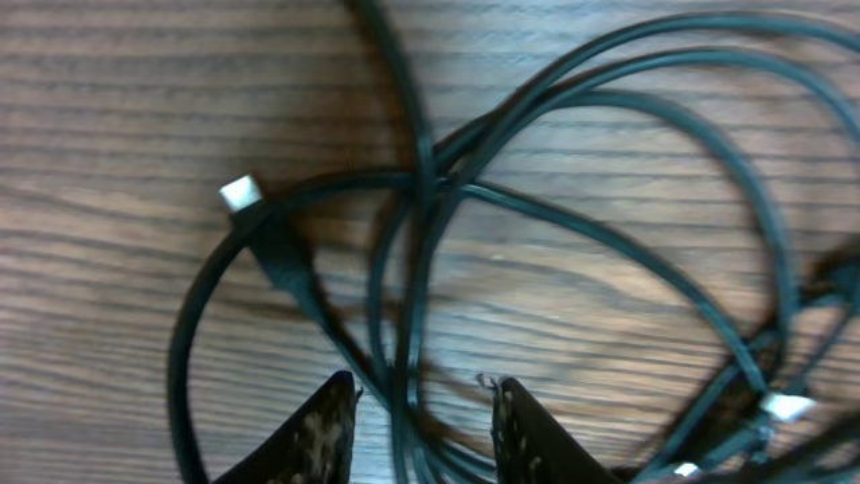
So is the silver-tipped plug seen at (242,195) left of the fingers, or right of them? Answer: Left
Am I supposed to move up or down in my camera frame to point at the silver-tipped plug seen at (242,195)? Answer: Up
Forward distance along the approach axis, fingertips to the silver-tipped plug seen at (242,195)? Answer: 3.4cm
